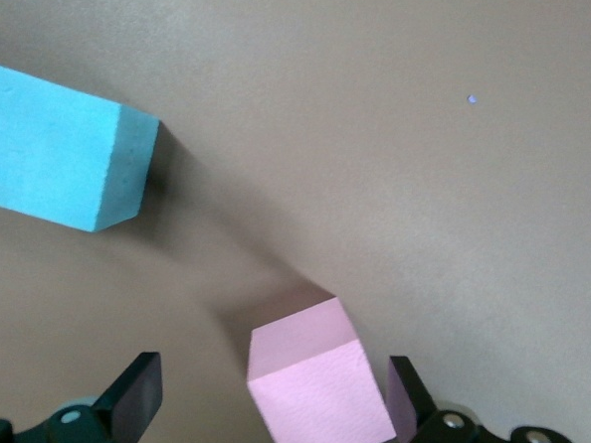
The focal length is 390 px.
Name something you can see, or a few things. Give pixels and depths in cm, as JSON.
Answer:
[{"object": "pink block", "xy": [315, 385], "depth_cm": 18.8}, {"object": "light blue block", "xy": [59, 157], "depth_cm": 16.9}]

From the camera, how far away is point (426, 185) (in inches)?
9.38

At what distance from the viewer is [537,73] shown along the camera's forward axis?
231 mm

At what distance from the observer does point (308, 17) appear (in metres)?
0.220

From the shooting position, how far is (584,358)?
26.2 centimetres

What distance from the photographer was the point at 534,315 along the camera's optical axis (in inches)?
10.04

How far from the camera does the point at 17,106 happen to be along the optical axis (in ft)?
0.541

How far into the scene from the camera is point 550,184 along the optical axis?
24.2 centimetres

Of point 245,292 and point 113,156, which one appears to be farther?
point 245,292

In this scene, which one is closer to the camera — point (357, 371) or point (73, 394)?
point (357, 371)

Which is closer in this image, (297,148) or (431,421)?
(431,421)

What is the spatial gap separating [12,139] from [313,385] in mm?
177

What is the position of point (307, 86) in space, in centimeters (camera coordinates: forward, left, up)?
(22.6, -0.7, 7.8)

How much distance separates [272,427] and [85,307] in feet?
0.455

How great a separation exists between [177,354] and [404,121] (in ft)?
0.669

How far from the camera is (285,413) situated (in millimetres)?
190

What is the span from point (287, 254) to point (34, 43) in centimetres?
18.5

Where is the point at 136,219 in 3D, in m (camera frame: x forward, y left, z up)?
(0.233, 0.096, 0.001)
